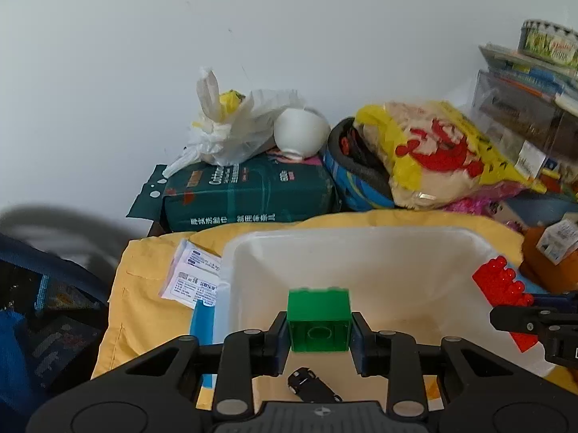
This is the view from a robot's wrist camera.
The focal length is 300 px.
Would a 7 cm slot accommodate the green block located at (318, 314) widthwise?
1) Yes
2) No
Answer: 1
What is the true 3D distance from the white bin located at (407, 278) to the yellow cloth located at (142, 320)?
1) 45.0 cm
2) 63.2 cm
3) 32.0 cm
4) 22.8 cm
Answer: 3
